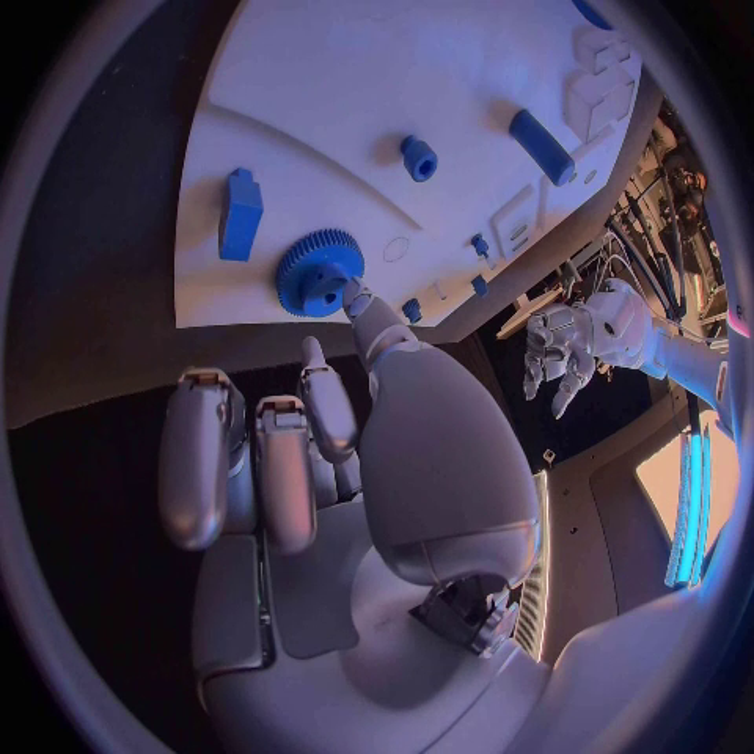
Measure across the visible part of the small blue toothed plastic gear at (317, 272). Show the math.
Actual size: about 5.3 cm
Edges: (289, 313), (345, 233)
Size in pixels = sqrt((345 - 289)^2 + (313 - 233)^2) = 98 px
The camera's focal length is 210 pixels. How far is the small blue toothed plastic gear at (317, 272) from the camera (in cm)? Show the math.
Distance = focal length * actual size / size in pixels = 210 * 5.3 / 98 = 11.4 cm
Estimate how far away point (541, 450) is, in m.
2.230
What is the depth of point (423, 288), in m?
0.230
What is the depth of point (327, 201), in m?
0.093
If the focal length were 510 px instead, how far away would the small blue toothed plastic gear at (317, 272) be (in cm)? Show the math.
Distance = focal length * actual size / size in pixels = 510 * 5.3 / 98 = 27.6 cm
